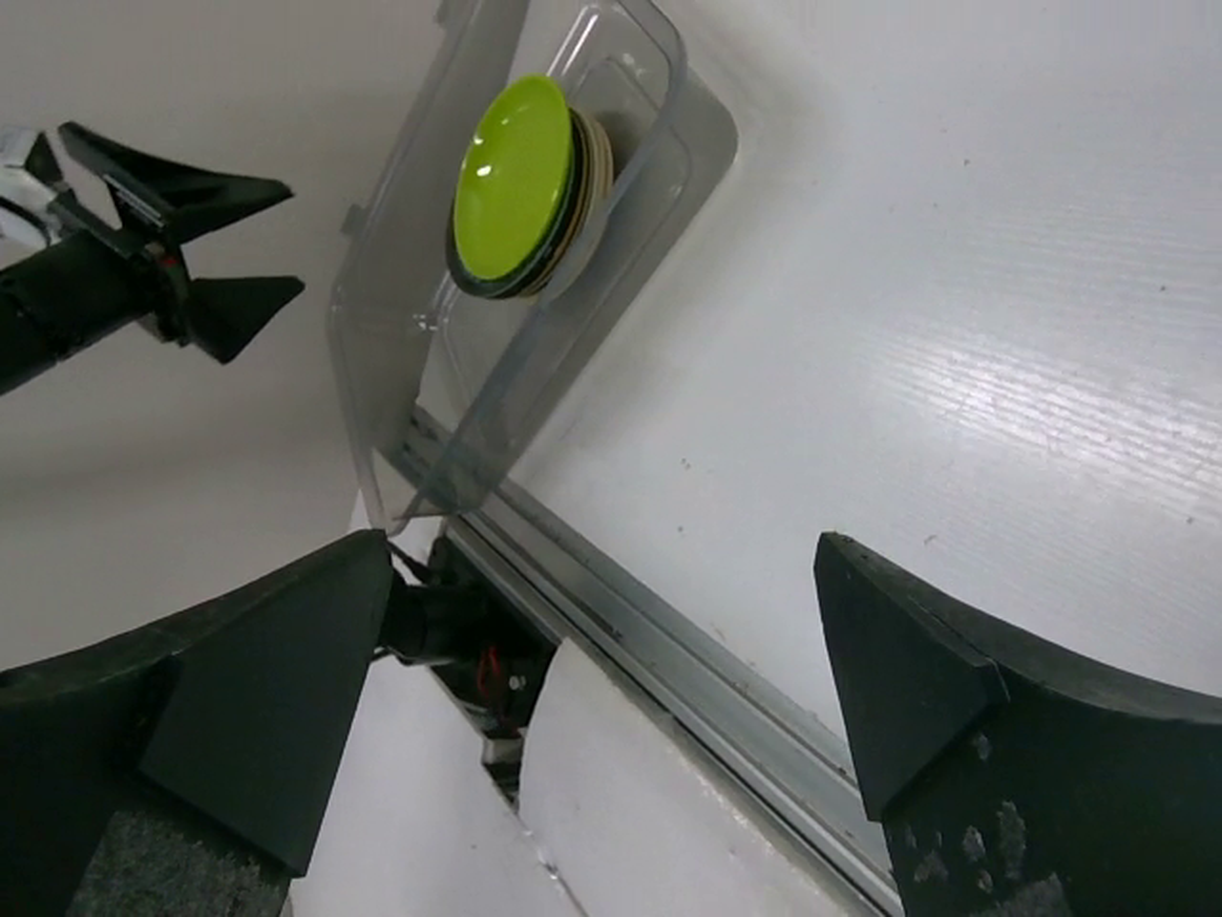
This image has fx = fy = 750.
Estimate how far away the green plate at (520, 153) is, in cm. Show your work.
Physical size ≈ 15.1 cm
Edges: (488, 280), (539, 74)
Size in the image = sqrt((539 - 488)^2 + (280 - 74)^2) = 212 px
Distance = focal length * physical size / size in the image = 750 * 15.1 / 212 = 53.4 cm
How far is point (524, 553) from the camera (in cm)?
59.0
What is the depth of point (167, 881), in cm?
8.1
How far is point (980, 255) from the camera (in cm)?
34.0
